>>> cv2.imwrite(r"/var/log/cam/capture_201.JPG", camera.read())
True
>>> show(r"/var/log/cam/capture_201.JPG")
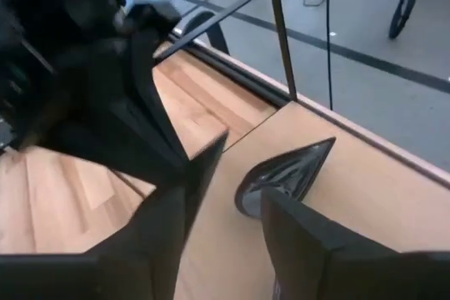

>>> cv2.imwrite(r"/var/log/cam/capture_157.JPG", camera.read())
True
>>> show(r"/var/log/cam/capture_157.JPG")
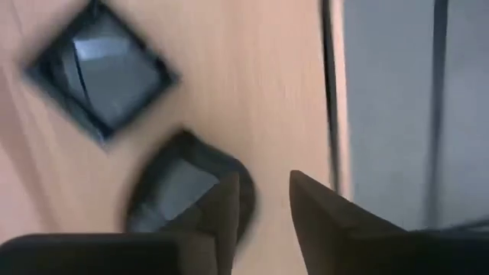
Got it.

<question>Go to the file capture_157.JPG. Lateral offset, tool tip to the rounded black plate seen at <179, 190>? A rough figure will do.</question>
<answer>Left: 2 inches</answer>
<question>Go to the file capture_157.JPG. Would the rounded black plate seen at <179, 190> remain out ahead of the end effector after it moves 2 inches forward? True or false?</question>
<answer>True</answer>
